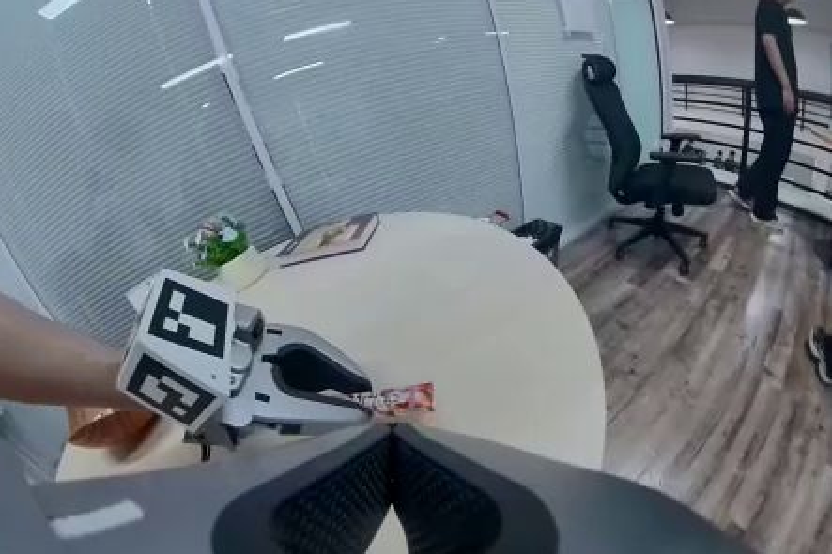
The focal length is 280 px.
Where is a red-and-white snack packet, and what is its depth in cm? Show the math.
Position in the image: (391, 402)
Edges: (366, 407), (432, 397)
Span in pixels = √((432 - 366)² + (407 - 397)²) = 67 px
Actual span ≈ 5.7 cm
Depth = focal length × actual span / span in pixels = 280 × 5.7 / 67 = 23.8 cm
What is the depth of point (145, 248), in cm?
78.7
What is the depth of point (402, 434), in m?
0.10
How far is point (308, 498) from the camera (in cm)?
6.2
